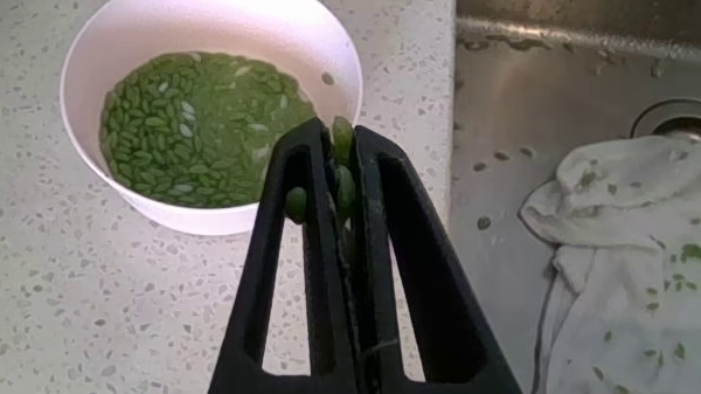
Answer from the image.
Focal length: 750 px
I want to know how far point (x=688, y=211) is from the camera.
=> 56.9cm
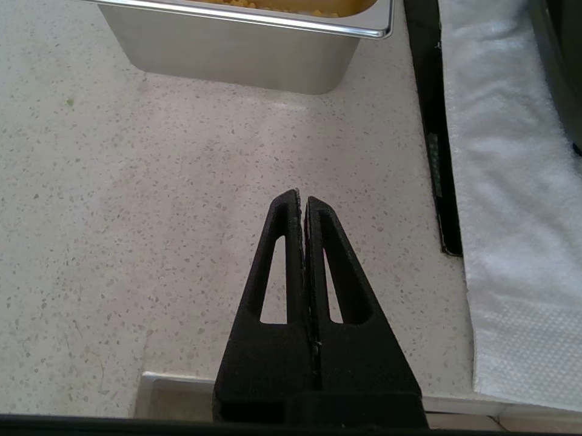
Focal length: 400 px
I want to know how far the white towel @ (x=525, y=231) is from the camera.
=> 32.3cm
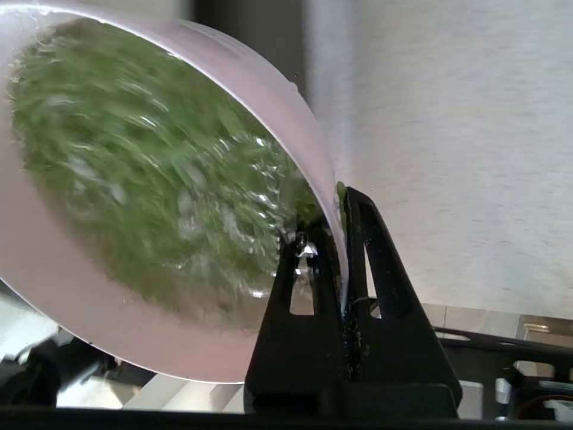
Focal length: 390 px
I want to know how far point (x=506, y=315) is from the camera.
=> 37.9cm
